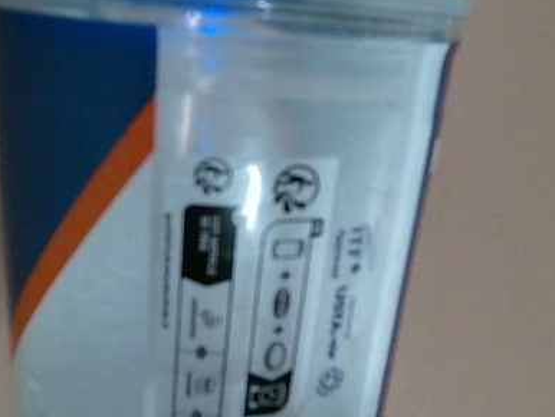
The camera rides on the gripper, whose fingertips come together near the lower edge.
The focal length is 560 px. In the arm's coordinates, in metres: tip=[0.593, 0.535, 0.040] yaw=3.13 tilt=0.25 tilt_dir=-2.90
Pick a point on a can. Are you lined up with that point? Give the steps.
Can: at (226, 227)
Where the gripper would land: (188, 366)
Gap right in the image: about -0.012 m (measured parallel to the ground, though from here the point appears right of the landing spot)
Gap up in the image: about 0.061 m
Image right, in the arm's axes = (cos(yaw), sin(yaw)) = (cos(3.13), sin(3.13)) = (-1.000, 0.012)
Image up, in the arm's axes = (-sin(yaw), cos(yaw)) = (-0.012, -1.000)
Move = gap right * image right + gap up * image up = -0.012 * (-1.000, 0.012) + 0.061 * (-0.012, -1.000) = (0.011, -0.061) m
Goal = tip + move = (0.593, 0.535) + (0.011, -0.061) = (0.604, 0.474) m
Length of the move = sqrt(0.011^2 + (-0.061)^2) = 0.062 m
Lined up (within 0.02 m)? 0.062 >= 0.02, so no
